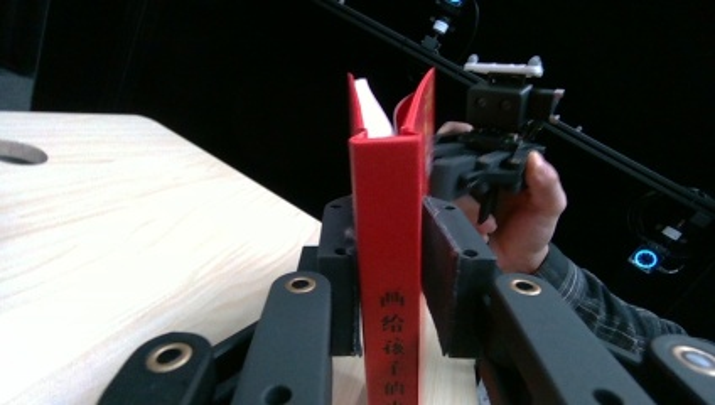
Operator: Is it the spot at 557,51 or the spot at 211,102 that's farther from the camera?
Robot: spot at 211,102
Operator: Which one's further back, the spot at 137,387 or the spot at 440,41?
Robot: spot at 440,41
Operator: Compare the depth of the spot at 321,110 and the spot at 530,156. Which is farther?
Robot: spot at 321,110
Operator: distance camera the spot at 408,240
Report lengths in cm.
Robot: 7.5
